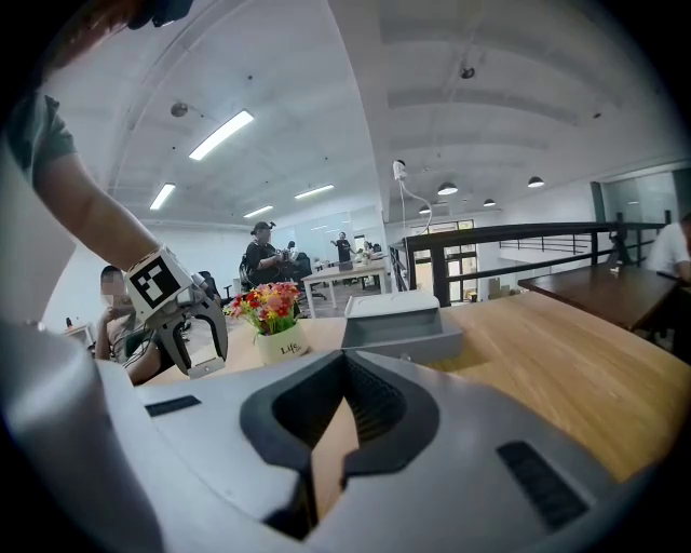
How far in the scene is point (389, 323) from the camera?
0.409 meters

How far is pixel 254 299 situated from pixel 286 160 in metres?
4.766

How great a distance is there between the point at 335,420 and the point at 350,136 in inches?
180.71

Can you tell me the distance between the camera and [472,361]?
0.813ft

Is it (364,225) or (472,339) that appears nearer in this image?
(472,339)

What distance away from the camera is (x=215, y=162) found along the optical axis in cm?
284.7

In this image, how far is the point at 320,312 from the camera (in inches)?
116.43

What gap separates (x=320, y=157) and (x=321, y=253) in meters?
2.951

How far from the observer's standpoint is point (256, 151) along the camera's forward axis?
3029 mm

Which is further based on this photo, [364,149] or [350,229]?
[350,229]

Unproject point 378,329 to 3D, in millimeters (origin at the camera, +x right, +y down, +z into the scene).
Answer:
(87, 150, 415)

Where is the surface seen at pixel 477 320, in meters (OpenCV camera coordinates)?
(0.374, 0.133, 0.379)

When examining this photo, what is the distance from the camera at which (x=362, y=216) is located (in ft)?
17.189

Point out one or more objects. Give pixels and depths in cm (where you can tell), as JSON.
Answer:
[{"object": "small grey drawer box", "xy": [402, 325], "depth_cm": 40.7}, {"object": "dark railing", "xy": [518, 232]}]

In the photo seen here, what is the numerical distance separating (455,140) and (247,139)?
16.274ft

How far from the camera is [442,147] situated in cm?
334.9

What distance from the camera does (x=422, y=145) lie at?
3341 millimetres

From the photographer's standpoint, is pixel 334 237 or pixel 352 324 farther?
pixel 334 237
